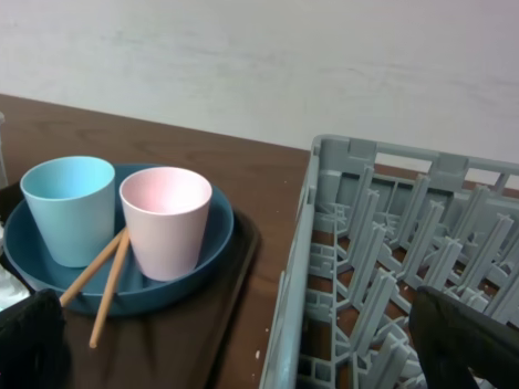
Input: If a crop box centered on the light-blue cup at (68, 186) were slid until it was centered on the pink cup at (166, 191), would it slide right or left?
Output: right
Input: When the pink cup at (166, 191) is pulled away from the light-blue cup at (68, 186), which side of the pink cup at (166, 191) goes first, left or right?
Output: right
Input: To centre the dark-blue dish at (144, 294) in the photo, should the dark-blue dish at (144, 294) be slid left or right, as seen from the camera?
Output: right
